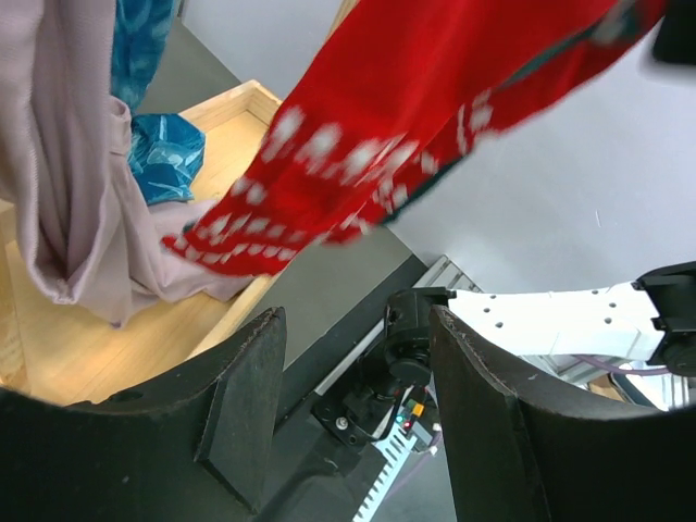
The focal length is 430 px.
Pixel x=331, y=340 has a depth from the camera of 534 millimetres.
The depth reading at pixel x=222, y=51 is 794 millimetres.
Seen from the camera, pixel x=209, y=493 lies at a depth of 75 millimetres.
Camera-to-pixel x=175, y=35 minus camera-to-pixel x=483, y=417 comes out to 678 millimetres.
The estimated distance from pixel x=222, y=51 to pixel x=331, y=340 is 601 millimetres.
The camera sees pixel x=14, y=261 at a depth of 397 millimetres.
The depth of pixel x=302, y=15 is 681 millimetres.
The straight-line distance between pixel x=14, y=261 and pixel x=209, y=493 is 439 millimetres.
